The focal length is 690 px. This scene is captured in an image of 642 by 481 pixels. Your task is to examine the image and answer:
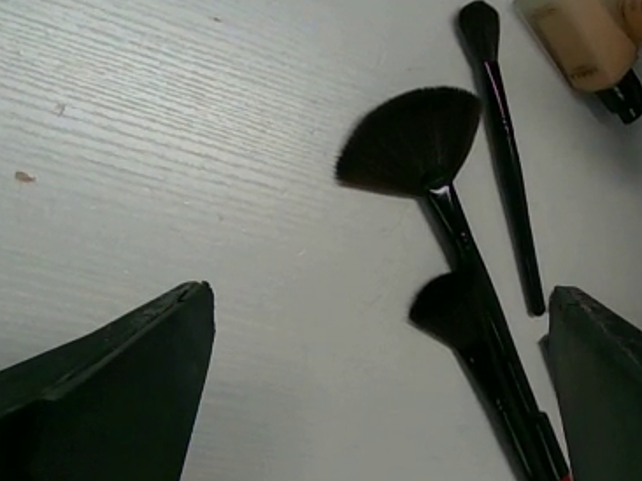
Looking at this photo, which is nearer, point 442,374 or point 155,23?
point 155,23

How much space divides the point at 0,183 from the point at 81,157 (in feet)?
0.098

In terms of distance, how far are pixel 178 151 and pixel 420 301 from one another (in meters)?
0.136

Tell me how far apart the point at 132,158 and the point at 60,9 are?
6.3 cm

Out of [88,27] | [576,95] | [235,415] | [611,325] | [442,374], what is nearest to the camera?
[611,325]

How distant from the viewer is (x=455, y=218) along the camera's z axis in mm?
342

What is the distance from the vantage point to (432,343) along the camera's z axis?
1.145ft

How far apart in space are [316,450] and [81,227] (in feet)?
0.473

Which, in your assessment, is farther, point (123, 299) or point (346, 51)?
point (346, 51)

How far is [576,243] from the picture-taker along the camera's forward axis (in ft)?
1.270

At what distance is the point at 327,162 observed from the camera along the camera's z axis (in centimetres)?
32.3

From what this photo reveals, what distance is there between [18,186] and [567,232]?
0.279 m

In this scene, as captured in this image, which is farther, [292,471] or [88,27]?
[292,471]

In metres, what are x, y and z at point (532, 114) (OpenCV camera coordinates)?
(0.118, -0.070, 0.372)

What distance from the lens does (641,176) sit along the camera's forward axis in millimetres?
408

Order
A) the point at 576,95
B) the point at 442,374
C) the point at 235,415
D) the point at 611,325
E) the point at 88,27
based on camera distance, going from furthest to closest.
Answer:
1. the point at 576,95
2. the point at 442,374
3. the point at 235,415
4. the point at 88,27
5. the point at 611,325

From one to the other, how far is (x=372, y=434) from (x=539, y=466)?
0.338 feet

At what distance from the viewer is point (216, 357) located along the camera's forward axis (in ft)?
1.002

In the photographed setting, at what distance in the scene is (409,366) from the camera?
0.344 metres

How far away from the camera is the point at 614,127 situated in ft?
1.307

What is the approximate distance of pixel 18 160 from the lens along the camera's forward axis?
274 millimetres

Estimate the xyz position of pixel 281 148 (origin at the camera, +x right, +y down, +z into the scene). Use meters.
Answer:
(-0.017, -0.042, 0.314)

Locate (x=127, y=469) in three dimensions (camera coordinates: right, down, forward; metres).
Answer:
(-0.030, 0.035, 0.111)
